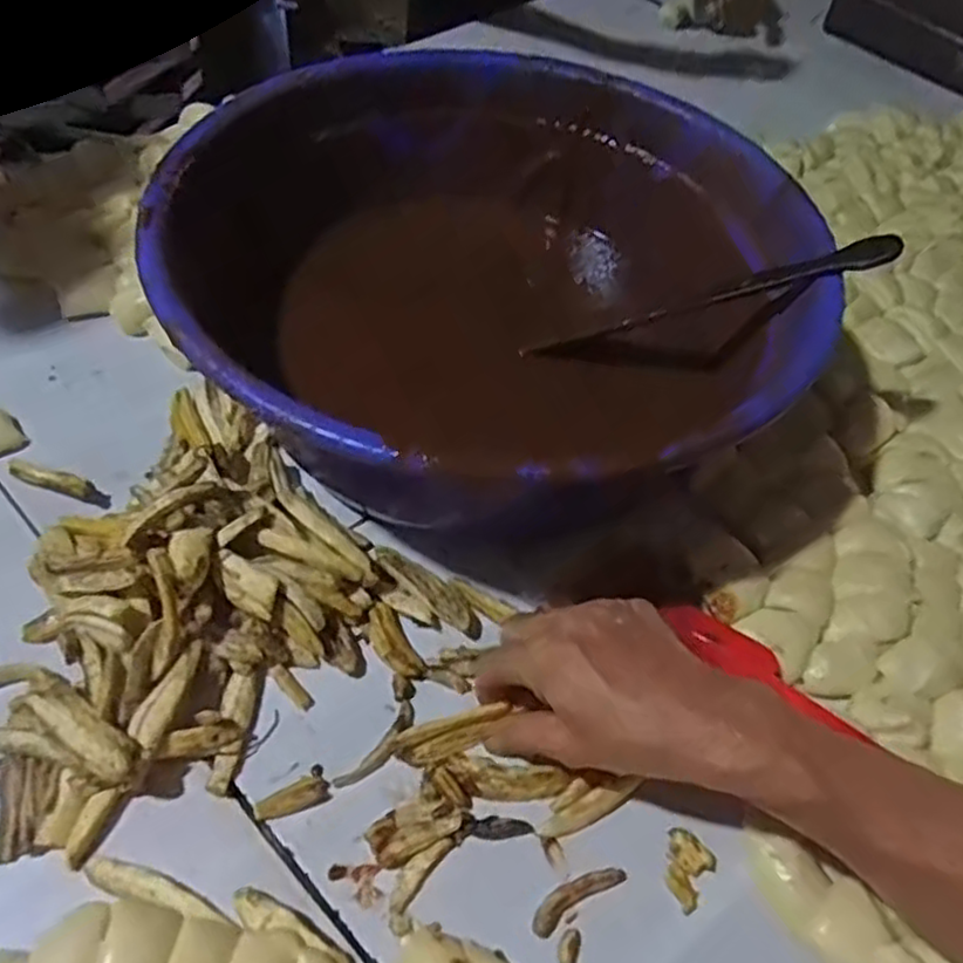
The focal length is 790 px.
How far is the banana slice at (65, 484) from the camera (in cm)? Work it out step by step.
Opposite edges: (7, 465), (110, 498)
Actual span ≈ 7.0 cm
Span in the image = sqrt((110 - 7)^2 + (498 - 465)^2) = 108 px
Depth = focal length * actual span / span in the image = 790 * 7.0 / 108 = 51.2 cm
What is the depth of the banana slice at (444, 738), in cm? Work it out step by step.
Opposite edges: (391, 752), (513, 709)
Actual span ≈ 6.9 cm
Span in the image = sqrt((513 - 391)^2 + (752 - 709)^2) = 129 px
Depth = focal length * actual span / span in the image = 790 * 6.9 / 129 = 42.3 cm
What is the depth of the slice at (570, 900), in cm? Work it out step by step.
Opposite edges: (533, 931), (619, 868)
Actual span ≈ 5.3 cm
Span in the image = sqrt((619 - 533)^2 + (931 - 868)^2) = 107 px
Depth = focal length * actual span / span in the image = 790 * 5.3 / 107 = 39.1 cm
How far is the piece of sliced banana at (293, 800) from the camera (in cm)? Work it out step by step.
Opposite edges: (257, 817), (327, 782)
Actual span ≈ 4.0 cm
Span in the image = sqrt((327 - 257)^2 + (817 - 782)^2) = 78 px
Depth = focal length * actual span / span in the image = 790 * 4.0 / 78 = 40.5 cm
